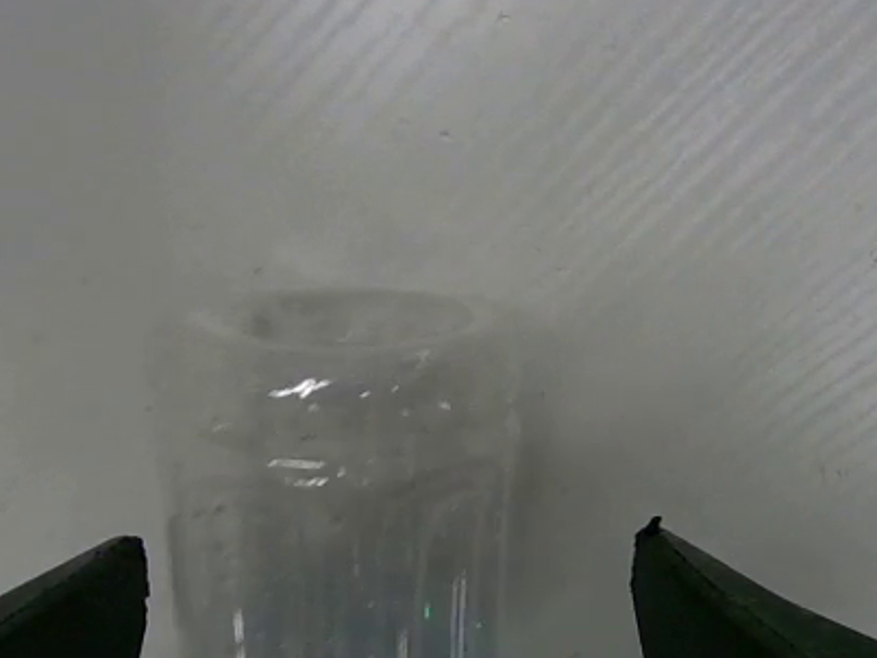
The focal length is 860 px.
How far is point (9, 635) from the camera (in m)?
0.100
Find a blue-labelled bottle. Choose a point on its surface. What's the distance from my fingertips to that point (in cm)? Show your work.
Where the fingertips would meet: pixel (389, 551), depth ≈ 14.9 cm
Blue-labelled bottle: pixel (340, 449), depth ≈ 19.4 cm
Forward = object depth − fingertip depth = 19.4 − 14.9 = 4.5 cm
Right of the fingertips ≈ -1.3 cm
Down from the fingertips ≈ -1.7 cm
Straight-line distance = √(forward² + right² + down²) = √(4.5² + (-1.3)² + (-1.7)²) = 5.0 cm
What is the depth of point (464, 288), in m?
0.179
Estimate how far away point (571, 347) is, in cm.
18.0
